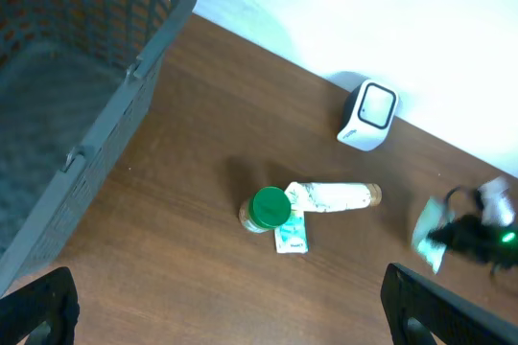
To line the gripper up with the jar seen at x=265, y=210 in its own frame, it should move 5.3cm right and 20.1cm down.
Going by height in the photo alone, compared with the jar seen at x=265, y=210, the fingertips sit lower.
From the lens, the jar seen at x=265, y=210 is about 50.0cm away.
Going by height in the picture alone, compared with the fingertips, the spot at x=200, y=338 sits lower.
